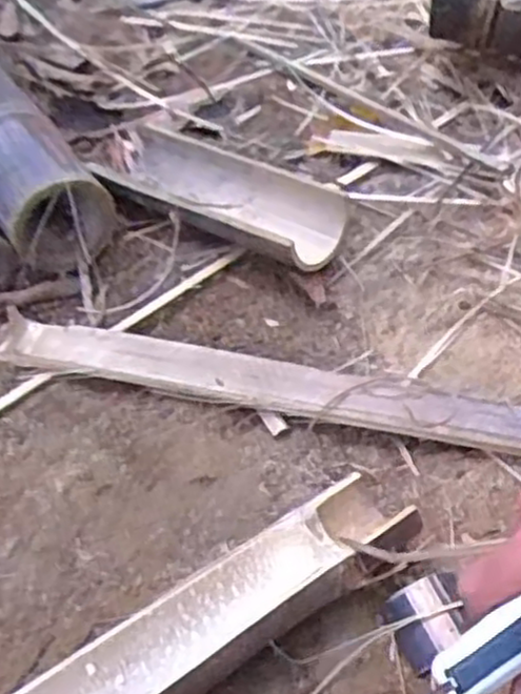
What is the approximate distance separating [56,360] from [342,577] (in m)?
0.291

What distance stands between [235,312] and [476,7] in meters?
0.344

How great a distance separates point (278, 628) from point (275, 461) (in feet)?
0.484

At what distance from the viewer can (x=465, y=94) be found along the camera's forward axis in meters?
0.800

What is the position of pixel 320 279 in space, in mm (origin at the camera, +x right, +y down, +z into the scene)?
(51, -54, 667)

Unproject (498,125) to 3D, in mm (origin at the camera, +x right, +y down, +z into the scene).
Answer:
(219, -201, 737)

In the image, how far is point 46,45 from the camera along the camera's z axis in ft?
3.327

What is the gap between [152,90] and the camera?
2.994 feet

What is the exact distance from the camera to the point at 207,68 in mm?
917

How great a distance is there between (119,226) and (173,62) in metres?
0.291

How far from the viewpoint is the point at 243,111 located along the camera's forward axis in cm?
84.1

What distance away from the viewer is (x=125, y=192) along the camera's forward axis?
0.726m

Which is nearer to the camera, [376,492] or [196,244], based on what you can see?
[376,492]

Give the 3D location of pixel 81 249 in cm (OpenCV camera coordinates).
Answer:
(-14.5, -7.8, 70.1)

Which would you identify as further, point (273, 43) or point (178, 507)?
point (273, 43)

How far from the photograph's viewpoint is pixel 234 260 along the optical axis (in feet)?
2.281

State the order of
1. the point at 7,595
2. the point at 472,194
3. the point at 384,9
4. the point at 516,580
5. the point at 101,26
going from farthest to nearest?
the point at 101,26 > the point at 384,9 > the point at 472,194 > the point at 7,595 > the point at 516,580

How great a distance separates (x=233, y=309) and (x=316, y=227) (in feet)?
0.321

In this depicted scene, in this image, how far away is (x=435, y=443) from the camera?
1.828 feet

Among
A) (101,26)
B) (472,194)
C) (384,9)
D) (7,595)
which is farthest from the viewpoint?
(101,26)

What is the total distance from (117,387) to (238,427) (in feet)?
0.333

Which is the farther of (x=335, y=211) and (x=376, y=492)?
(x=335, y=211)

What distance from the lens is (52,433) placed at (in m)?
0.605
